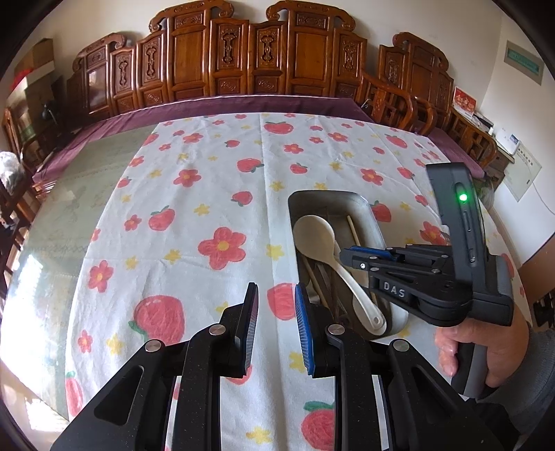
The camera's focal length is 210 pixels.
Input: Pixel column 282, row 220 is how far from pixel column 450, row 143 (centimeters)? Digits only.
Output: 133.4
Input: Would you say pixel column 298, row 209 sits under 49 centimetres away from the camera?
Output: yes
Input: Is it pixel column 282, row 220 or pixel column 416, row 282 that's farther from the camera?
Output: pixel column 282, row 220
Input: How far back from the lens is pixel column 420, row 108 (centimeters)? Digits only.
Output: 75.4
